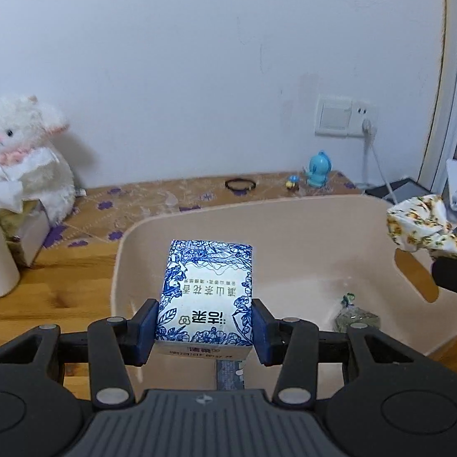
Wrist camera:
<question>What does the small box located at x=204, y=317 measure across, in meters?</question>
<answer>0.043 meters</answer>
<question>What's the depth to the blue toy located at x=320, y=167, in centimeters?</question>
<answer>58.8 centimeters</answer>
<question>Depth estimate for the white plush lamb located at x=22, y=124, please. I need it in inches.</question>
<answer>16.4 inches</answer>
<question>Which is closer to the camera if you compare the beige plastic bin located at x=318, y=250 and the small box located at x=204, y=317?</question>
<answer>the small box</answer>
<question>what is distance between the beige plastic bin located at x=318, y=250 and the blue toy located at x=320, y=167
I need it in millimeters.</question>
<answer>292 millimeters</answer>
